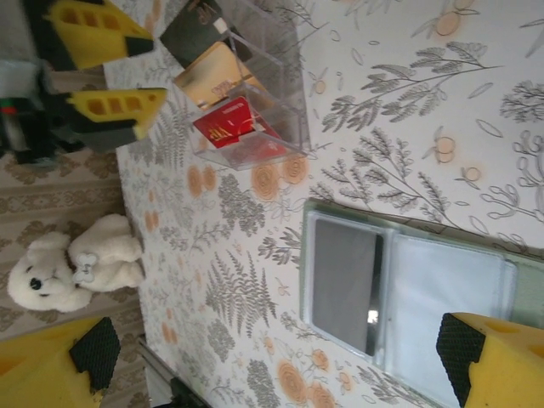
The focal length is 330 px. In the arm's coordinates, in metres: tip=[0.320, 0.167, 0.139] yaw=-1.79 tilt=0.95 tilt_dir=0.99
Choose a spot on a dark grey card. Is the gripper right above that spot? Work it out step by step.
Dark grey card: at (342, 283)
Where the gripper would land: (469, 248)
Offset right in the picture ≈ -0.077 m
Offset up in the picture ≈ -0.040 m
Picture right, in the arm's axes = (cos(yaw), sin(yaw)) = (cos(-1.79), sin(-1.79)) = (-0.217, -0.976)
Picture up, in the arm's axes = (-sin(yaw), cos(yaw)) = (0.976, -0.217)
Move = offset right · picture right + offset up · picture up = -0.077 · (-0.217, -0.976) + (-0.040) · (0.976, -0.217) = (-0.022, 0.084) m
Goal = tip + move = (0.320, 0.167) + (-0.022, 0.084) = (0.298, 0.251) m
Distance to move = √((-0.022)² + 0.084²) = 0.087 m
Lined up (within 0.02 m)? 0.087 ≥ 0.02, so no
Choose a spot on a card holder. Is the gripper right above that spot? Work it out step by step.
Card holder: at (450, 297)
Where the gripper would land: (469, 248)
Offset right in the picture ≈ -0.008 m
Offset up in the picture ≈ -0.028 m
Picture right, in the arm's axes = (cos(yaw), sin(yaw)) = (cos(-1.79), sin(-1.79)) = (-0.217, -0.976)
Picture up, in the arm's axes = (-sin(yaw), cos(yaw)) = (0.976, -0.217)
Move = offset right · picture right + offset up · picture up = -0.008 · (-0.217, -0.976) + (-0.028) · (0.976, -0.217) = (-0.026, 0.014) m
Goal = tip + move = (0.320, 0.167) + (-0.026, 0.014) = (0.294, 0.181) m
Distance to move = √((-0.026)² + 0.014²) = 0.030 m
Lined up (within 0.02 m)? 0.030 ≥ 0.02, so no
